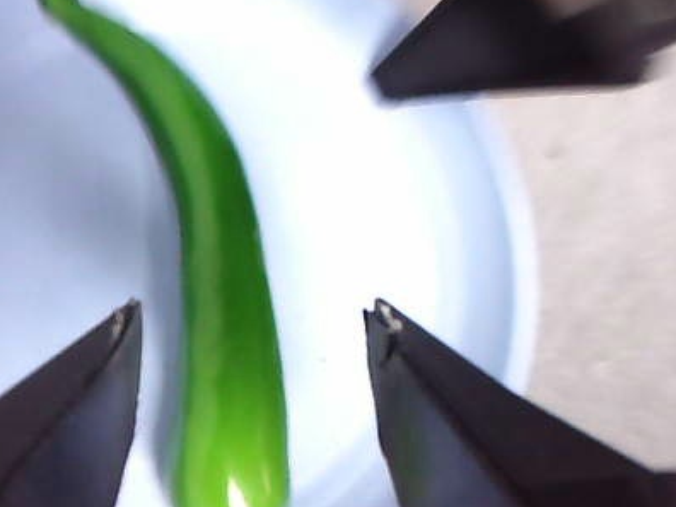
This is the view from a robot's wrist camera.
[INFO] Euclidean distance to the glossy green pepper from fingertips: 10.8 cm
